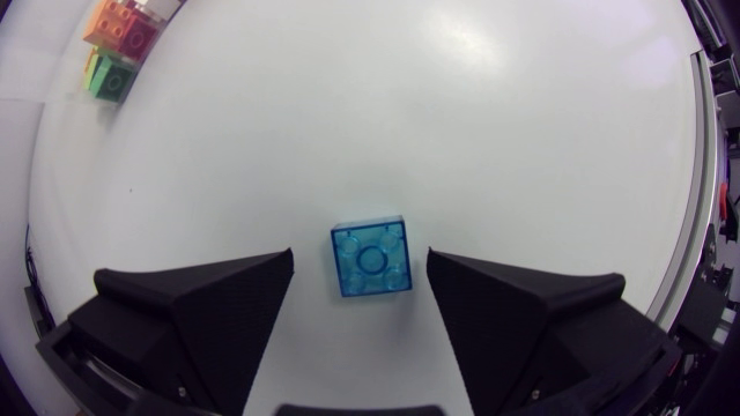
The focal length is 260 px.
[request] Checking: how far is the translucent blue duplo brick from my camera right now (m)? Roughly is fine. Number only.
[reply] 0.11
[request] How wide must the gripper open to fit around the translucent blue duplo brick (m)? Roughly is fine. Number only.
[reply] 0.03
